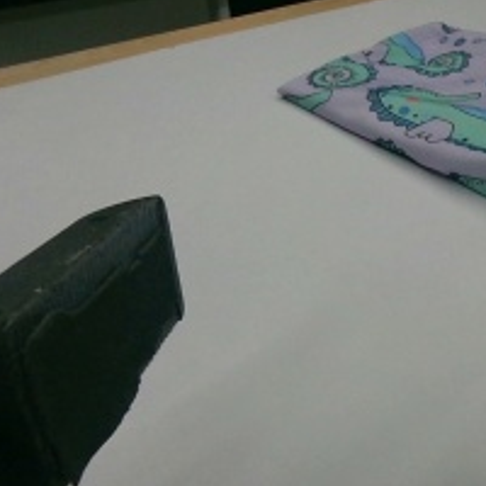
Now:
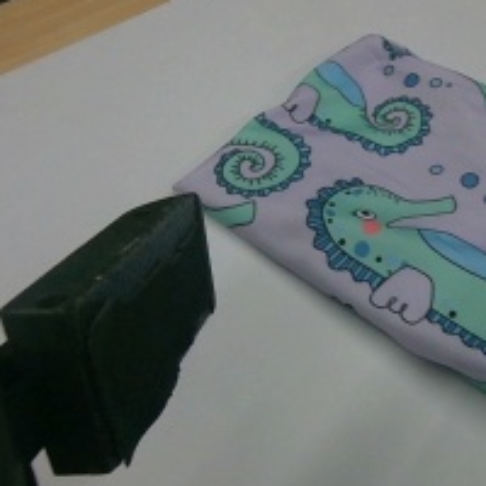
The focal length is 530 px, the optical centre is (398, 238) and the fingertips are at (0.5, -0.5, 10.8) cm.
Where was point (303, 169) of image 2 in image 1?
[370, 80]
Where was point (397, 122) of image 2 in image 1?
[444, 63]
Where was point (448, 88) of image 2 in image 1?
out of view
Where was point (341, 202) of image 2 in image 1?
[394, 92]
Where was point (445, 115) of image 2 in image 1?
[481, 55]
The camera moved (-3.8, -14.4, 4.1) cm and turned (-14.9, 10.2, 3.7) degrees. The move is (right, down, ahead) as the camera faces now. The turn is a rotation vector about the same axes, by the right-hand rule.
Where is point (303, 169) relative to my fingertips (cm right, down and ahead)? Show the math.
Same point in image 1: (370, 80)
Lens distortion: small
With the camera's turn undone = (370, 80) rotated by (14.9, -10.2, -3.7) degrees = (246, -89)
Parallax in y = -89 − 169 = -258 px
Pixels from centre = -89 − 238 = -327 px
Depth = (focal length × move down − pixels from centre × move ahead) / parallax = (530 × (-14.4) − (-327) × 4.1) / (-258) = (-7632 − (-1340.7)) / (-258) = -6291.3 / (-258) = 24.4 cm
Right of the camera = (x − centre x) × depth / focal length = (303 − 398) × 24.4 / 530 = -4.4 cm
Down from the camera = (y − centre y) × depth / focal length = (169 − 238) × 24.4 / 530 = -3.2 cm
Offset = (right, down, depth) − fingertips = (-4.4, -3.2, 24.4) − (0.5, -0.5, 10.8) = (-4.9, -2.7, 13.6) cm
Between the fingers? no
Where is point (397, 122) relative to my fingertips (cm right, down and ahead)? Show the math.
Same point in image 1: (444, 63)
Lens distortion: small
With the camera's turn undone = (444, 63) rotated by (14.9, -10.2, -3.7) degrees = (331, -109)
Parallax in y = -109 − 122 = -231 px
Pixels from centre = -109 − 238 = -347 px
Depth = (focal length × move down − pixels from centre × move ahead) / parallax = (530 × (-14.4) − (-347) × 4.1) / (-231) = (-7632 − (-1422.7)) / (-231) = -6209.3 / (-231) = 26.9 cm
Right of the camera = (x − centre x) × depth / focal length = (397 − 398) × 26.9 / 530 = -0.1 cm
Down from the camera = (y − centre y) × depth / focal length = (122 − 238) × 26.9 / 530 = -5.9 cm
Offset = (right, down, depth) − fingertips = (-0.1, -5.9, 26.9) − (0.5, -0.5, 10.8) = (-0.6, -5.4, 16.1) cm
Between the fingers? no
